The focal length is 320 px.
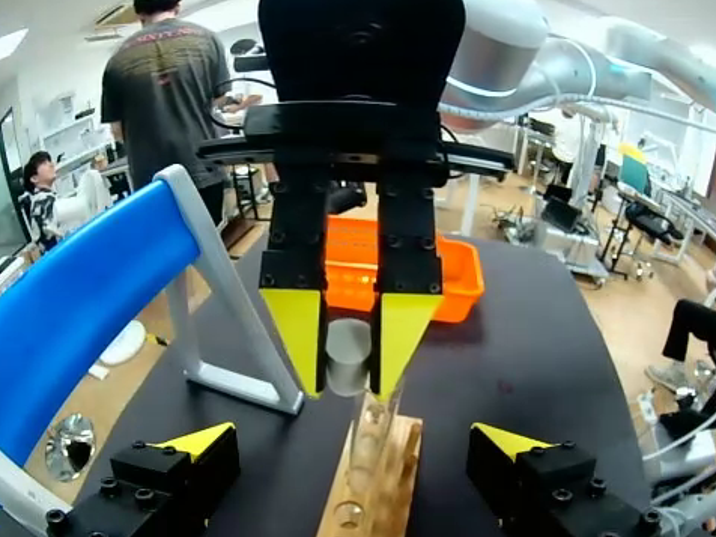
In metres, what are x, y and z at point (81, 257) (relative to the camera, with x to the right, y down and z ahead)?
(-0.160, -0.013, 0.135)

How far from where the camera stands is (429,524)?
22.3 centimetres

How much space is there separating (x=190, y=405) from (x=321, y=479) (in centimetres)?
18.9

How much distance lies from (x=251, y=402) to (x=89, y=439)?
1.40 m

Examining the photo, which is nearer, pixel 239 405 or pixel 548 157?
pixel 239 405

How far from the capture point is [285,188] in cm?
14.5

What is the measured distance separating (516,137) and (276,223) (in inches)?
192.88

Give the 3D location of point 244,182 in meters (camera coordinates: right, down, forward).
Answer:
(-0.982, -0.776, 2.622)

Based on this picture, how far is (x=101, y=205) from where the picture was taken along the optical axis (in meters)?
1.04

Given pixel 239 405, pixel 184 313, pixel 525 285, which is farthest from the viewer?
pixel 525 285

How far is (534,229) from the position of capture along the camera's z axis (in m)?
2.08

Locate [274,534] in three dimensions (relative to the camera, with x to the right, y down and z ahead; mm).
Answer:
(-77, 243, 211)

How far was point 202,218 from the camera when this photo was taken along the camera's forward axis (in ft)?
0.73

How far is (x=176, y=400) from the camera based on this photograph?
33.4 cm

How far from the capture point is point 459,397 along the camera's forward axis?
0.35 m

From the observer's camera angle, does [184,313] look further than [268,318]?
No

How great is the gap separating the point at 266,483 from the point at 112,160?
4.97 meters

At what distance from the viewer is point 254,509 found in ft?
0.76

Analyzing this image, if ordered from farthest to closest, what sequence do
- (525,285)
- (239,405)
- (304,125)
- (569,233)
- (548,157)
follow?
(548,157) > (569,233) > (525,285) > (239,405) > (304,125)

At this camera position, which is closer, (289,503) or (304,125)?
(304,125)

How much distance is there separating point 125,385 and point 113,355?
0.746 feet

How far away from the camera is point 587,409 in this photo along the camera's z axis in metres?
0.32

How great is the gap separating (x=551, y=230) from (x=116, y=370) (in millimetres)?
2743
